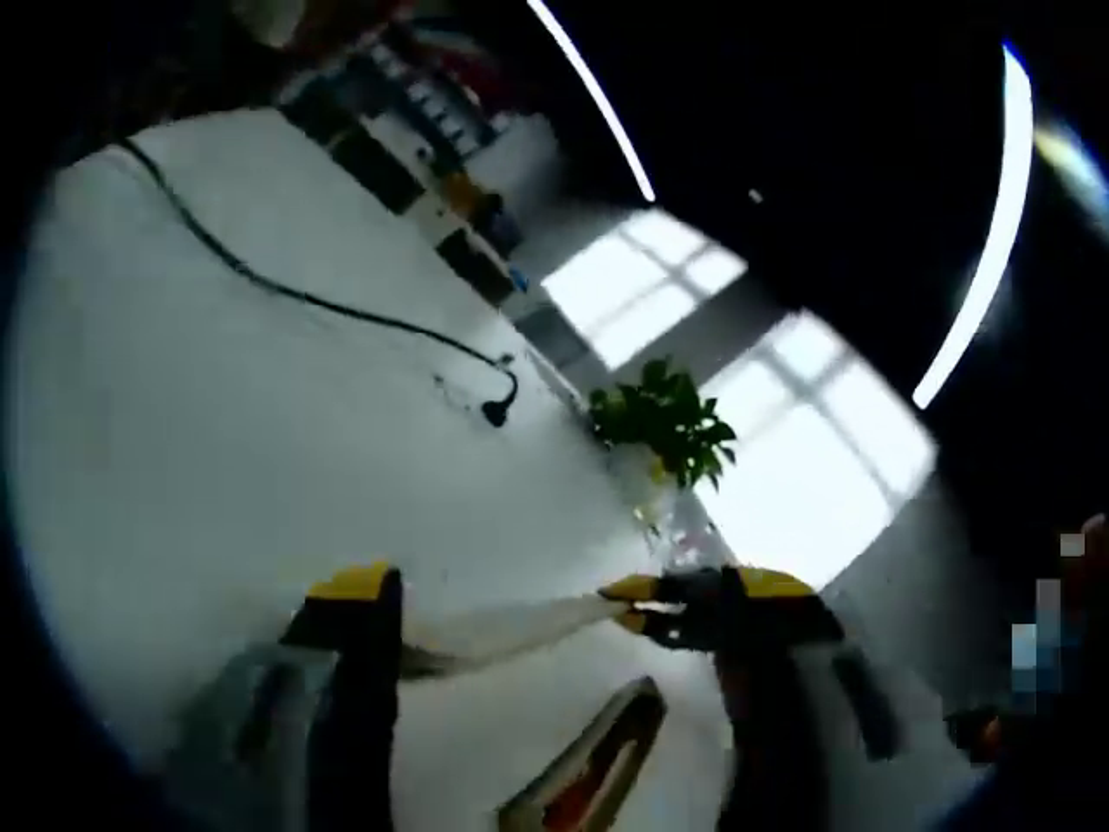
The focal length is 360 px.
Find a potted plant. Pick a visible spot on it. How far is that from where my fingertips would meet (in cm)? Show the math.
Where the fingertips would meet: pixel (557, 552), depth ≈ 12.4 cm
Potted plant: pixel (661, 415), depth ≈ 98.1 cm
Forward = object depth − fingertip depth = 98.1 − 12.4 = 85.7 cm
Right of the fingertips ≈ 26.9 cm
Down from the fingertips ≈ -4.5 cm
Total distance = √(forward² + right² + down²) = √(85.7² + 26.9² + (-4.5)²) = 89.9 cm
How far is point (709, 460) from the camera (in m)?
0.95
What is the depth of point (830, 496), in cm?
199.1
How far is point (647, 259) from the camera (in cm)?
361.0
